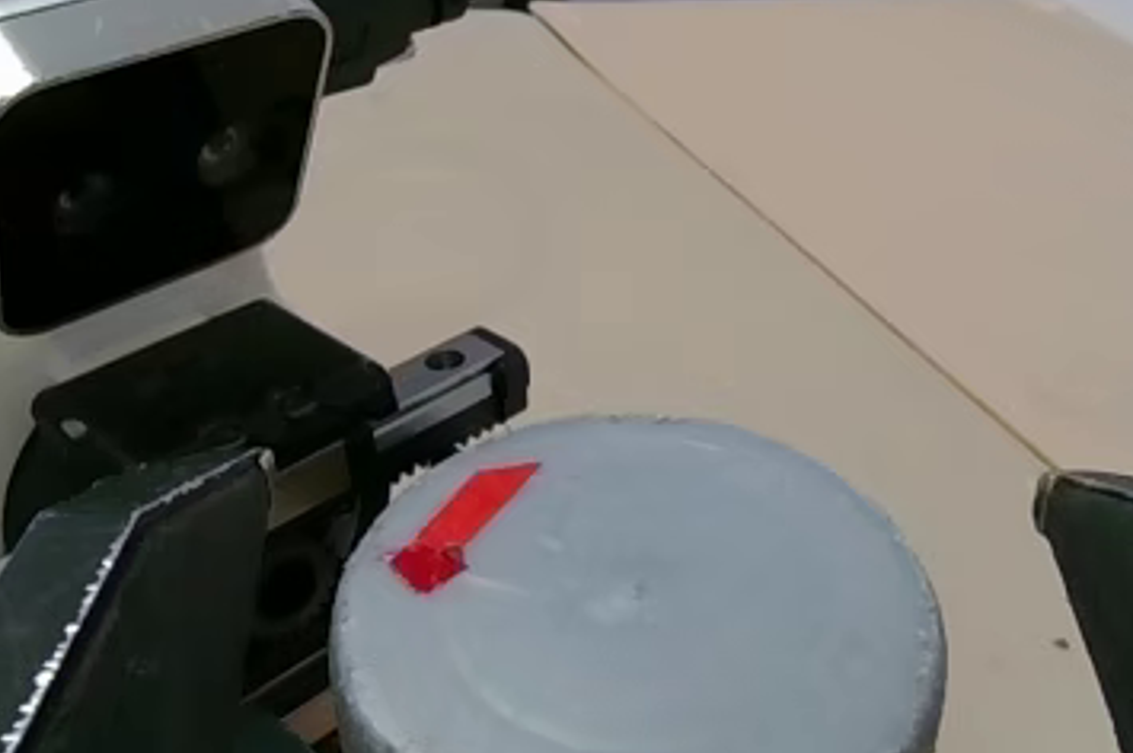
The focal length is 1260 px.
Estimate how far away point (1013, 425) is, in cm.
42.8
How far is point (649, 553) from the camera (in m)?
0.104
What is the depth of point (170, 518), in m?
0.080
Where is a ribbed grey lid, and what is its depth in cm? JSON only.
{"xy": [655, 722], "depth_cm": 9.2}
